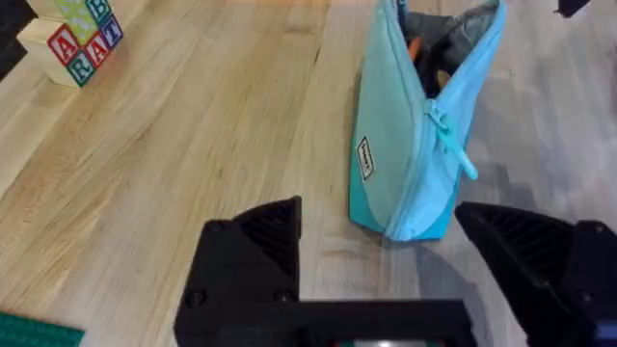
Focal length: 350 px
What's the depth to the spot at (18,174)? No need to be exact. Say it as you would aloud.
Thirty-one centimetres.

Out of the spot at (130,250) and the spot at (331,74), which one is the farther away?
The spot at (331,74).

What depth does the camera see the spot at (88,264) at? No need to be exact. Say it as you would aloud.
Twenty-seven centimetres.

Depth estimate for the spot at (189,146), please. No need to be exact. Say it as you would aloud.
Thirty-three centimetres.

